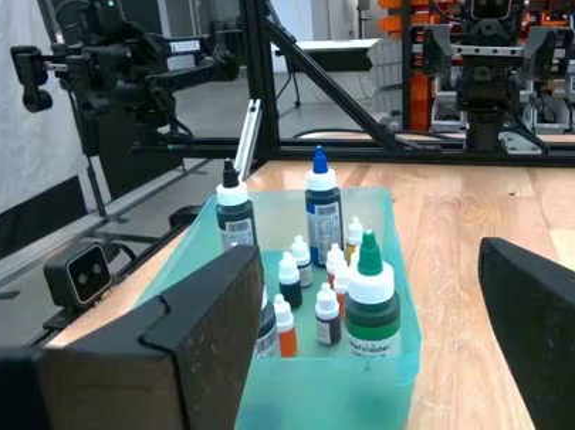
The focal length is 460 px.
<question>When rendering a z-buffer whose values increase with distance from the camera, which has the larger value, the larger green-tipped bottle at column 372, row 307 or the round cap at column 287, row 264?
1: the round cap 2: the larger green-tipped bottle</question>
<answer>1</answer>
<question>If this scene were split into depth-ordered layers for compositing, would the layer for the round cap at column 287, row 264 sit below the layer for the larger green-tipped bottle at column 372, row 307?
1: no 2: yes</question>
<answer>2</answer>
